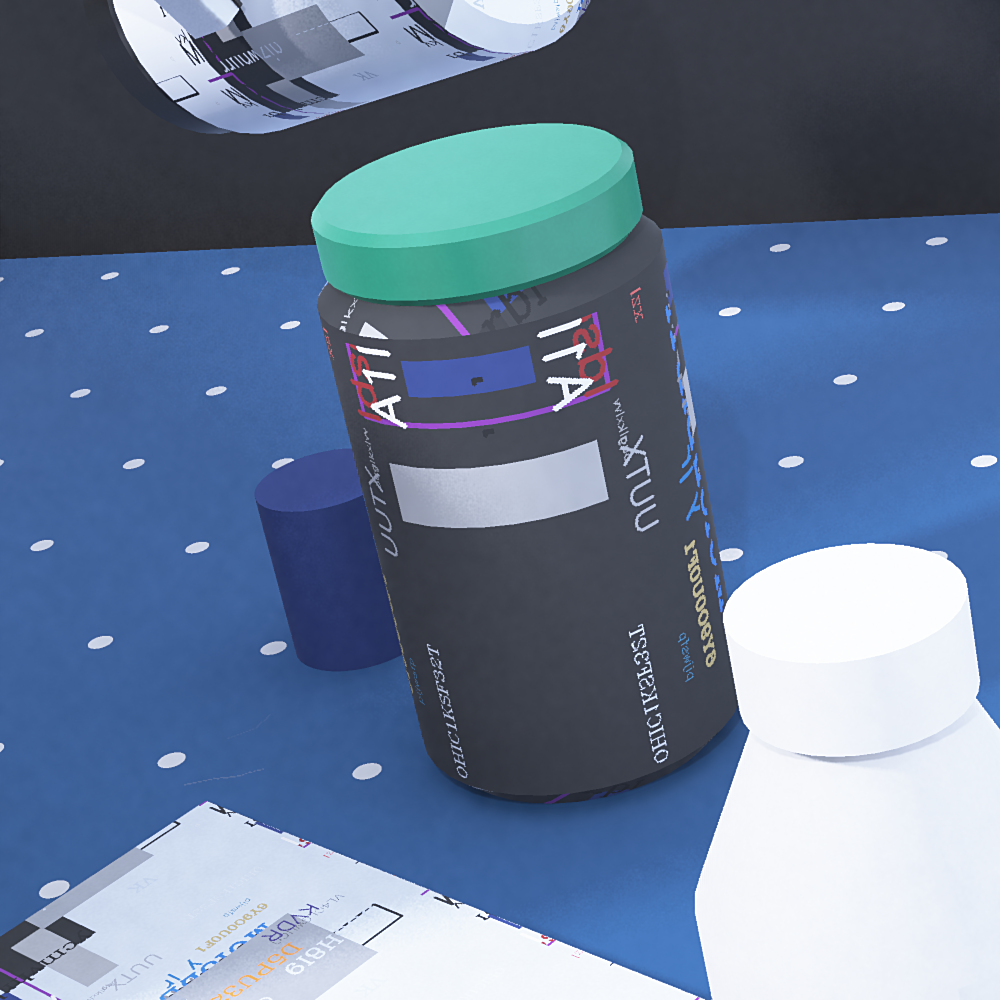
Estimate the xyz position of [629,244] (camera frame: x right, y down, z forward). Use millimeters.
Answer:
(26, -51, 503)

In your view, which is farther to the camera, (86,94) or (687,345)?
(86,94)

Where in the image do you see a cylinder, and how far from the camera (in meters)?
(327, 563), 0.600 meters

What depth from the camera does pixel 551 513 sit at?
1.651 feet

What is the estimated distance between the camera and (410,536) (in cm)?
51.6

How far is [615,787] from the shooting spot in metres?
0.532

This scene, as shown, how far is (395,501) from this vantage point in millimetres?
515

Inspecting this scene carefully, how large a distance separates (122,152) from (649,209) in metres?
0.214

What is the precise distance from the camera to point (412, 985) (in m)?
0.470

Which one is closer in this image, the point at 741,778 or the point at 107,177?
the point at 741,778

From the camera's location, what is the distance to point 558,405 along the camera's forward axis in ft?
1.623

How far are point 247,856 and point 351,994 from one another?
6.0 cm

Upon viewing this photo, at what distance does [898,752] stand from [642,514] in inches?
8.25

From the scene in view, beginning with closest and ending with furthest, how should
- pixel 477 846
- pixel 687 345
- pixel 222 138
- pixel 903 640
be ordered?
pixel 903 640, pixel 477 846, pixel 687 345, pixel 222 138

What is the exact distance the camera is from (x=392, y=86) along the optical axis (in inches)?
26.24

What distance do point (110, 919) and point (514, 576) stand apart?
0.352 feet

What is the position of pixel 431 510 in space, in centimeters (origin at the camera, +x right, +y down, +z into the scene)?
(-1.4, 0.2, 50.9)

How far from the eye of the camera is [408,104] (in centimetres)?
90.6
